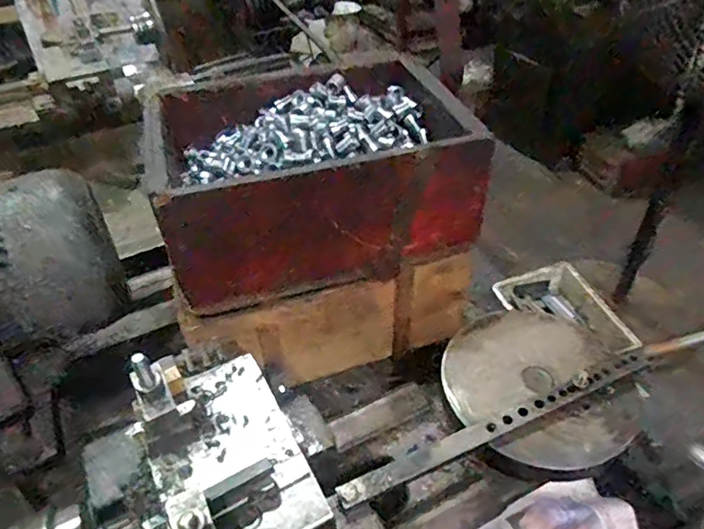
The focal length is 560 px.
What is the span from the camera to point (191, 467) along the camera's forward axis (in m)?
0.448

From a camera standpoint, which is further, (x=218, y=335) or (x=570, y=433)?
(x=218, y=335)

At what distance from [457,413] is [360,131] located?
0.346m

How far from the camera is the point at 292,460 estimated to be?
1.468 feet

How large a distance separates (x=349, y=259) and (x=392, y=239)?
0.178 ft

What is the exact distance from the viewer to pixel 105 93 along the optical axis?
1086mm

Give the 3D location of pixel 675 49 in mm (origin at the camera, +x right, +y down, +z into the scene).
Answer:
(880, -585, 1529)

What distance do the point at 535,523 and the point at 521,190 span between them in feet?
6.064

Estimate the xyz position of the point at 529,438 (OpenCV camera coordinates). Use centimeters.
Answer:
(16.2, 15.8, 51.2)

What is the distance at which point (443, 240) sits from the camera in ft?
2.136

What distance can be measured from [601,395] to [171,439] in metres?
0.403

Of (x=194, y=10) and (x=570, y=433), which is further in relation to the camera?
(x=194, y=10)

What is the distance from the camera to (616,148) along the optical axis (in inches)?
84.13

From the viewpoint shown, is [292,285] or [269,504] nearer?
[269,504]

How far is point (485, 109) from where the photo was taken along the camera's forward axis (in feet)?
8.434

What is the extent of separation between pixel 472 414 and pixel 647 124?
6.180ft

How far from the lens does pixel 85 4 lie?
2.465 m

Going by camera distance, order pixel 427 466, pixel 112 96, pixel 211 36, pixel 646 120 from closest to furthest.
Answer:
1. pixel 427 466
2. pixel 112 96
3. pixel 211 36
4. pixel 646 120

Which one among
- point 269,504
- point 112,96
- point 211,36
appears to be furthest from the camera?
point 211,36

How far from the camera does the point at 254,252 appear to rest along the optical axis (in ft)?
1.903

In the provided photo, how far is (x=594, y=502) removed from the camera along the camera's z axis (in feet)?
1.868

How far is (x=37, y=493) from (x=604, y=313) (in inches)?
28.84

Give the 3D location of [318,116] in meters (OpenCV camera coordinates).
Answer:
(-0.040, -0.174, 0.661)
